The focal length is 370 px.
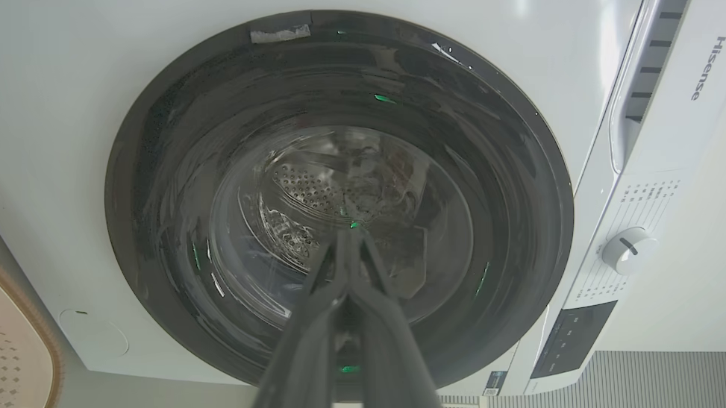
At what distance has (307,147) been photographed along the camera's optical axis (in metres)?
0.395

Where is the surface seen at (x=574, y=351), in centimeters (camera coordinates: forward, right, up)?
(57.3, 33.5, -23.5)

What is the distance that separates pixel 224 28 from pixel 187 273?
0.914ft

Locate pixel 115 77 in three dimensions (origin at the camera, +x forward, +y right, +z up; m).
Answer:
(0.342, -0.237, 0.121)

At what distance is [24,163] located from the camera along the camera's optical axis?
0.400 meters

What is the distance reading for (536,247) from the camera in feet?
1.267

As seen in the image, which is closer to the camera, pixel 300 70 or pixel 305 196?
pixel 300 70

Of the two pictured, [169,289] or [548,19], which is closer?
[548,19]

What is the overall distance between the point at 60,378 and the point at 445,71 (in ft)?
1.792

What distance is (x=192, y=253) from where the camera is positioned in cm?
42.4

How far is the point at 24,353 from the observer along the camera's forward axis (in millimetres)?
403

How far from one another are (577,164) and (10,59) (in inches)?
22.79

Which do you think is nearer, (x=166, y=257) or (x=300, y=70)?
(x=300, y=70)

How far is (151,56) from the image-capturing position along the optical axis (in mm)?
330

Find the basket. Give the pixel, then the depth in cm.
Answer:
(4, 316), 37.5 cm

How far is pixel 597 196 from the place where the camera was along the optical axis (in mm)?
407

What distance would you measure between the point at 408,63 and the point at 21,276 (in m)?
0.616

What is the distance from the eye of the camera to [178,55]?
30.0 cm
